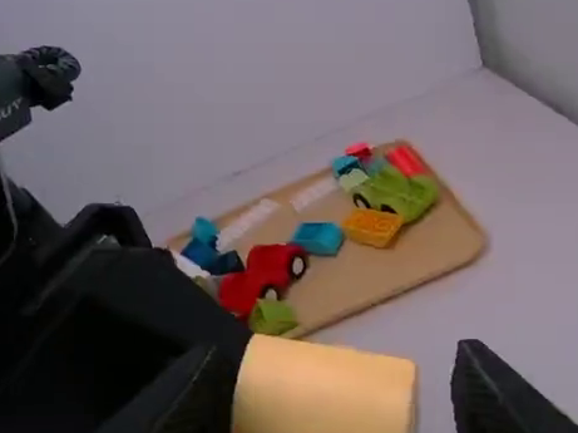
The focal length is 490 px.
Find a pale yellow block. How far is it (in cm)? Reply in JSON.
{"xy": [324, 417], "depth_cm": 8.1}
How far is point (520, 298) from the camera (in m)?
0.401
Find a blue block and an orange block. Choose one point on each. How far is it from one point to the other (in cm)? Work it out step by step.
Blue block: at (319, 239), depth ≈ 52.9 cm
Orange block: at (371, 227), depth ≈ 51.4 cm
Gap across the image ≈ 5.7 cm
Depth gap = 52.9 - 51.4 = 1.5 cm
Straight-line distance = √(gap across the image² + depth gap²) = √(5.7² + 1.5²) = 5.9 cm
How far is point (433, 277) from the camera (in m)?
0.454
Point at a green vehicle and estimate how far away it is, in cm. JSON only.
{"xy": [395, 191], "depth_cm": 54.4}
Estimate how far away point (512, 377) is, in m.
0.074
